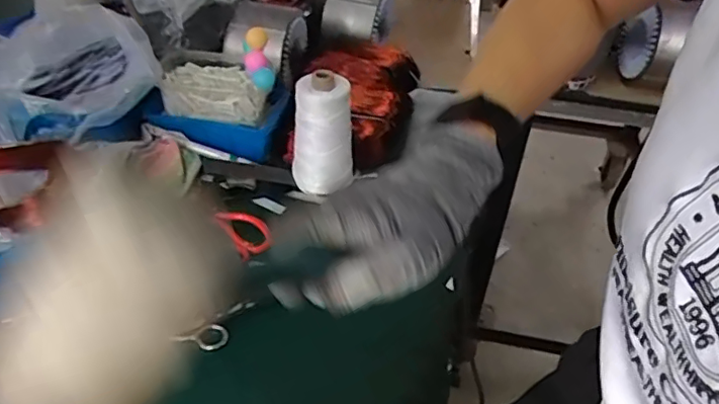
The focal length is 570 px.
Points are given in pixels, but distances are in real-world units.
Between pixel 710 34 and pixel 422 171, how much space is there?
0.15 metres

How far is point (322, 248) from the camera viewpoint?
0.27 m

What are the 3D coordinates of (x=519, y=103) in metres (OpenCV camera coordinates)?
(0.102, -0.063, 0.362)

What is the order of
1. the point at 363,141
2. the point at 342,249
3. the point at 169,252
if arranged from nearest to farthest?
the point at 169,252 → the point at 342,249 → the point at 363,141

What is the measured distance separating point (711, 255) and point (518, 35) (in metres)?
0.22

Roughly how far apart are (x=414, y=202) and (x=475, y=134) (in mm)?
73

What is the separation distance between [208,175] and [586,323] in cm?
123.6

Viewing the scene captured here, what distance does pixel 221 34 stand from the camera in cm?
93.4

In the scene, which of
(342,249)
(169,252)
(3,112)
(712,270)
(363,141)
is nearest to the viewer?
(169,252)

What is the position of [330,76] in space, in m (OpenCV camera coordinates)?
(-0.038, -0.161, 0.724)

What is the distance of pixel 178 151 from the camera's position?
2.541 ft

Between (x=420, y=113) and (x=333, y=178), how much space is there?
345mm

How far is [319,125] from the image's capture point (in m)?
0.72

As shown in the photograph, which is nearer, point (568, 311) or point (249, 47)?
point (249, 47)

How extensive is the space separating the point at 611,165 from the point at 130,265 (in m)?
2.07

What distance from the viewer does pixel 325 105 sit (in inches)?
28.06

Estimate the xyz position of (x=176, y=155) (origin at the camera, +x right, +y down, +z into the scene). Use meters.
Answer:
(-0.251, -0.064, 0.772)

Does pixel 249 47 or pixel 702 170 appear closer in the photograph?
pixel 702 170

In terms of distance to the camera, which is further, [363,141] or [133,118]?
[363,141]

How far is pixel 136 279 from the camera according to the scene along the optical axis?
139mm

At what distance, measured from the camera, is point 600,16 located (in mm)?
400

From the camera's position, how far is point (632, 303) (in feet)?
0.82

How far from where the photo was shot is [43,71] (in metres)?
0.74
